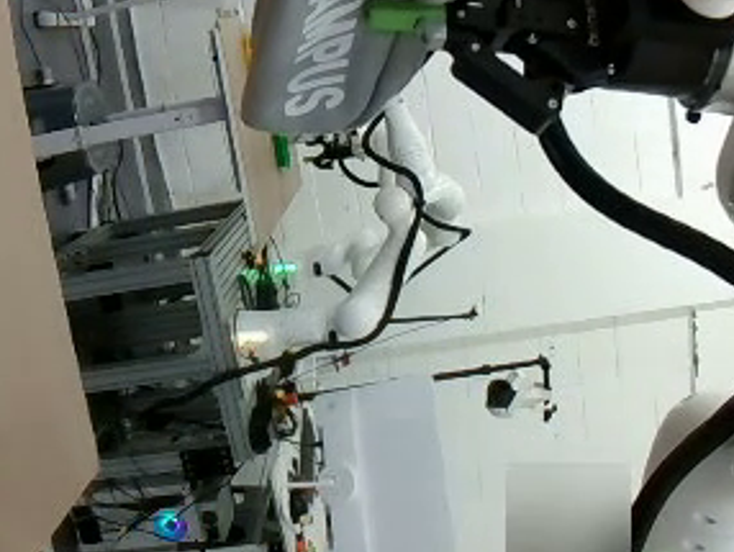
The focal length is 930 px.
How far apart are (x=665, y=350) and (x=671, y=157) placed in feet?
2.902

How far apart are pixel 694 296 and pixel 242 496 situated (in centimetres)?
232.1

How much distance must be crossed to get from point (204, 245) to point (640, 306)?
7.603ft

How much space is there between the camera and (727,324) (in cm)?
409.6

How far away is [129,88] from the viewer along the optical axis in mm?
4025

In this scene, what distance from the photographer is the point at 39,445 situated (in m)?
0.860

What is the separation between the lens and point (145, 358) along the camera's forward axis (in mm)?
2702

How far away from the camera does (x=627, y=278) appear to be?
4111 mm

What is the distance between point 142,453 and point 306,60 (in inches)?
102.53

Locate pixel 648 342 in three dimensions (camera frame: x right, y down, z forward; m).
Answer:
(1.297, 0.295, 4.166)

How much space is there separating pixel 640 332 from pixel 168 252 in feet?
7.917

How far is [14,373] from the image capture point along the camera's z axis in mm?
829

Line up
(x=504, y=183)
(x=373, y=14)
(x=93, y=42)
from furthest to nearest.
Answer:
(x=504, y=183) → (x=93, y=42) → (x=373, y=14)

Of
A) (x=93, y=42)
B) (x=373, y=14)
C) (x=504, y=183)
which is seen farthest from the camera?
(x=504, y=183)

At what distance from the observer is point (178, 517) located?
2.919m

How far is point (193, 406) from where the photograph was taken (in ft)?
9.448

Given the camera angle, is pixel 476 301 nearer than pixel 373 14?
No

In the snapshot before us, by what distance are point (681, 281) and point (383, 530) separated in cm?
214.9

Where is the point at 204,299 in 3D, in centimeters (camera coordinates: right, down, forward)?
(-44.4, 6.0, 251.9)

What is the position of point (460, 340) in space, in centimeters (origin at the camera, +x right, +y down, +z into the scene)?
(42.4, 28.7, 419.1)

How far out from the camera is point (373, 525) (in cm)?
261.1

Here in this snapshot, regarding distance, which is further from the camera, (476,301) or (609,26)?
(476,301)
